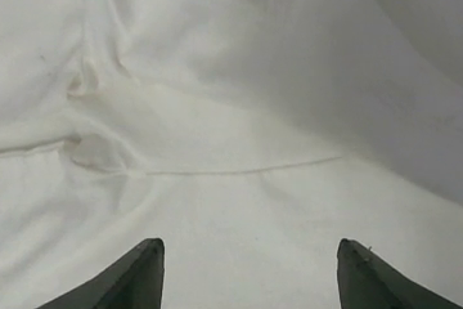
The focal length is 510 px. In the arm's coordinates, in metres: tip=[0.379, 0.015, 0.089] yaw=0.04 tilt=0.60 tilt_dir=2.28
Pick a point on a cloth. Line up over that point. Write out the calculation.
Cloth: pixel (90, 92)
Where the gripper would land: (317, 168)
Offset right in the picture ≈ -0.109 m
Offset up in the picture ≈ 0.023 m
Picture right, in the arm's axes = (cos(yaw), sin(yaw)) = (cos(0.04), sin(0.04)) = (0.999, 0.040)
Picture up, in the arm's axes = (-sin(yaw), cos(yaw)) = (-0.040, 0.999)
Move = offset right × picture right + offset up × picture up = -0.109 × (0.999, 0.040) + 0.023 × (-0.040, 0.999) = (-0.110, 0.019) m
Target = tip + move = (0.379, 0.015) + (-0.110, 0.019) = (0.269, 0.034) m
Distance to move = √((-0.110)² + 0.019²) = 0.112 m
Lined up to begin with (within 0.02 m)? 0.112 ≥ 0.02, so no
